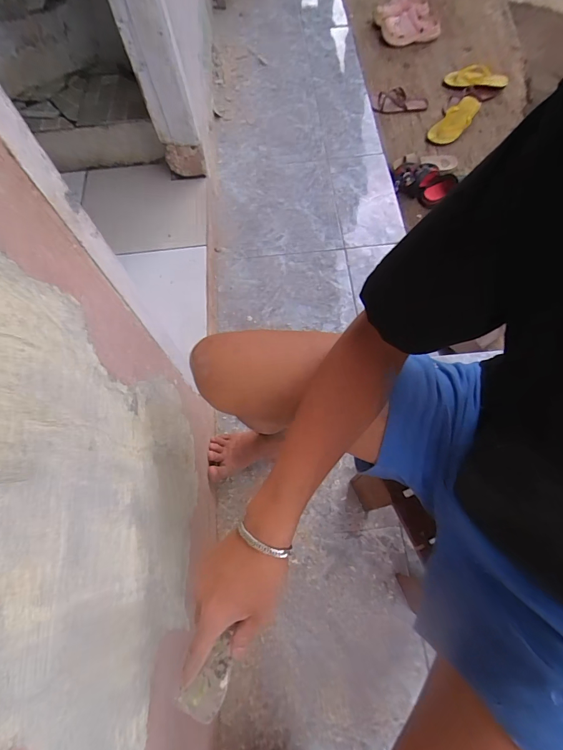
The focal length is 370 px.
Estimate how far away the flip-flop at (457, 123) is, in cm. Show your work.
Edges: (475, 97), (433, 145)
Real size ≈ 25.6 cm
Apparent size = √((475 − 433)² + (145 − 97)²) = 64 px
Distance from the camera = focal length × real size ÷ apparent size = 370 × 25.6 ÷ 64 = 148.0 cm
